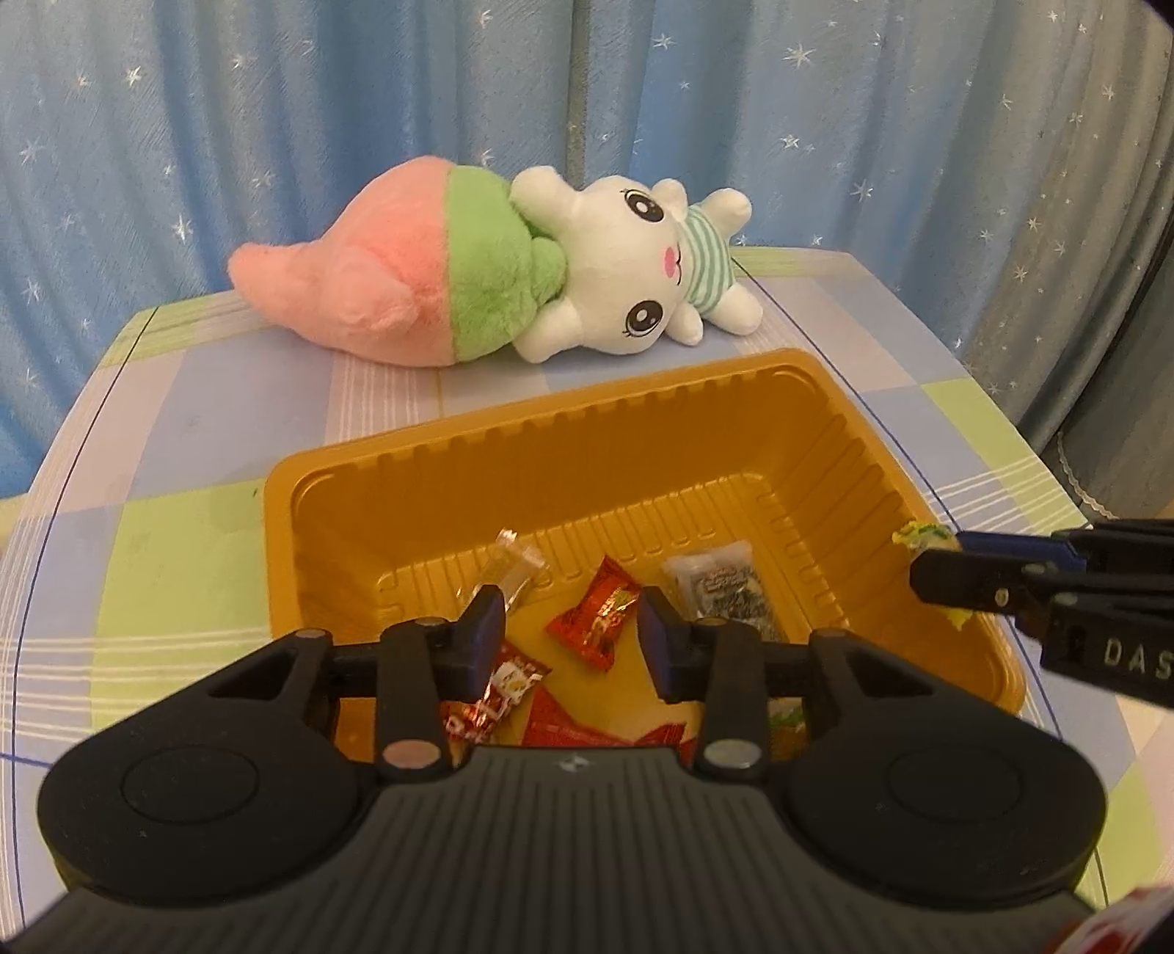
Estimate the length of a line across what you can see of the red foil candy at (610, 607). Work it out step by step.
True span ≈ 4.2 cm
Edge pixels: (573, 653), (634, 579)
Span in the image = √((634 − 573)² + (653 − 579)²) = 96 px
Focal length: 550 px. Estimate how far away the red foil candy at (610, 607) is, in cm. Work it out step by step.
Depth = focal length × true span / span in the image = 550 × 4.2 / 96 = 24.1 cm
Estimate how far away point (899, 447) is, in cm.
33.8
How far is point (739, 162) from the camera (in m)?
0.51
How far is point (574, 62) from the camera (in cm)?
40.1
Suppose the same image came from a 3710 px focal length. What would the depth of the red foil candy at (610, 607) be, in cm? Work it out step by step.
Depth = focal length × true span / span in the image = 3710 × 4.2 / 96 = 162.3 cm
